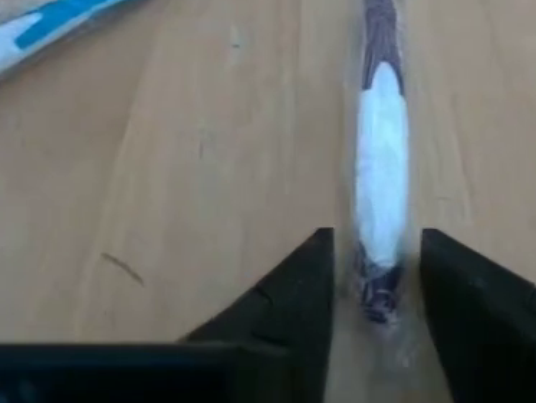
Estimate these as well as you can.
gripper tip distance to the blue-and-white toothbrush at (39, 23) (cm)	11.9
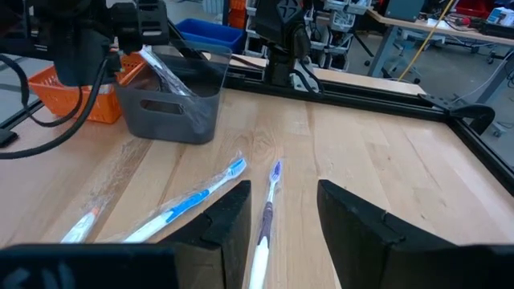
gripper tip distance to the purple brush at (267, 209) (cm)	19.9
